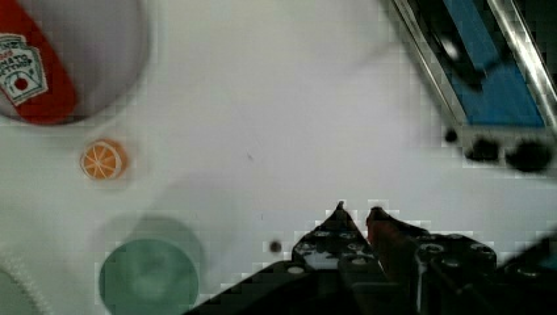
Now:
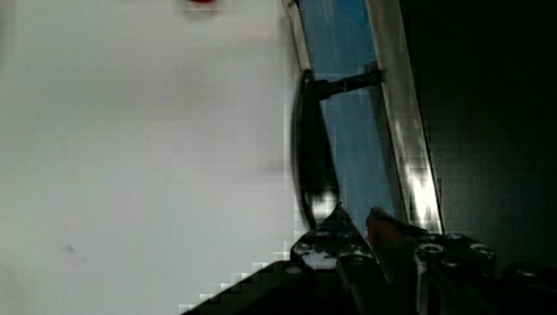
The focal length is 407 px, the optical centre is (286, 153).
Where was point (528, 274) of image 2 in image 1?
on the gripper
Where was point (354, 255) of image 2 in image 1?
on the gripper
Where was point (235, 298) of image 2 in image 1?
on the gripper
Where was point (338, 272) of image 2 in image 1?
on the gripper
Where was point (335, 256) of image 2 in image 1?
on the gripper
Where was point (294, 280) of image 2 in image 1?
on the gripper
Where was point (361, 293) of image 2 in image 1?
on the gripper
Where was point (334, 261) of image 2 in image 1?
on the gripper
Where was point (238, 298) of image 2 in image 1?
on the gripper
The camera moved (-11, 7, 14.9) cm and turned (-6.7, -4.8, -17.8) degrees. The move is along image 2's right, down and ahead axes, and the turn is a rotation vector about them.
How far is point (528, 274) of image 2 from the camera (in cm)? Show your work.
Same point in image 1: it moves with the camera, so can't triangulate
Depth by eye ~ 10.8 cm
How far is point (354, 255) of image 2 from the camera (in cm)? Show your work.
Same point in image 1: it moves with the camera, so can't triangulate
Depth by eye ~ 11.8 cm
